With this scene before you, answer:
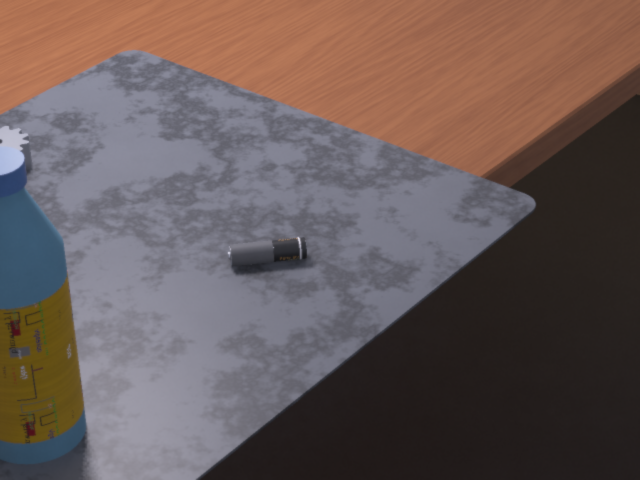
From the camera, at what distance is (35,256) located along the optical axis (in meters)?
0.825

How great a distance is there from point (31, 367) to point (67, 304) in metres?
0.038

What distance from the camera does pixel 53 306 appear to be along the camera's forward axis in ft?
2.770

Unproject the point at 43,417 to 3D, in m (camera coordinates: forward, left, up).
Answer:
(0.874, 0.151, -0.097)

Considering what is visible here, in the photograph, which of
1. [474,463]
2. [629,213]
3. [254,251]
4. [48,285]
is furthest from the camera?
[629,213]

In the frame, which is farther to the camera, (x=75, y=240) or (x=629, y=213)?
(x=629, y=213)

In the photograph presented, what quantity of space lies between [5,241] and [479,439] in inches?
42.98

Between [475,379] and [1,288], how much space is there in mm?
1161

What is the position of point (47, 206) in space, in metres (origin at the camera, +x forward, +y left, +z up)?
(1.114, 0.190, 0.023)

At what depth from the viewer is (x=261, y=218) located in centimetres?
109.6

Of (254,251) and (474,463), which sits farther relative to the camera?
(474,463)

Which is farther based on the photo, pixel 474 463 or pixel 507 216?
pixel 474 463

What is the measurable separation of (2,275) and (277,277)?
0.256m

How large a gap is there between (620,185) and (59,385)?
1.533 metres

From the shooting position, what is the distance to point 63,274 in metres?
0.847

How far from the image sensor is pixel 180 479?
34.51 inches

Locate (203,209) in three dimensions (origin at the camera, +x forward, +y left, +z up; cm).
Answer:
(110.7, 8.1, 2.1)

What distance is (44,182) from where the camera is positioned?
114.0 centimetres

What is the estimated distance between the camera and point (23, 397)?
0.863 meters

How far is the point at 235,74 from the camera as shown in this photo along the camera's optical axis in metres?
1.279

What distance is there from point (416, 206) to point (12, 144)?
11.51 inches

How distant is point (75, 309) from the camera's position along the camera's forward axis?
1011 millimetres

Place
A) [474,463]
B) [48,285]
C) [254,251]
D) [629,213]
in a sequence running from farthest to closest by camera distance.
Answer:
[629,213] → [474,463] → [254,251] → [48,285]
